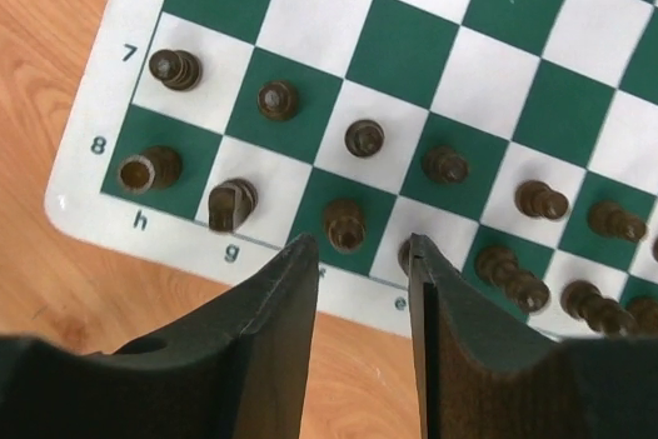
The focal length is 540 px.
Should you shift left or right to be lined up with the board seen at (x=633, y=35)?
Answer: right
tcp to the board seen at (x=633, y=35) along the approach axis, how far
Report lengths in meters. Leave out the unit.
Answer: 0.112
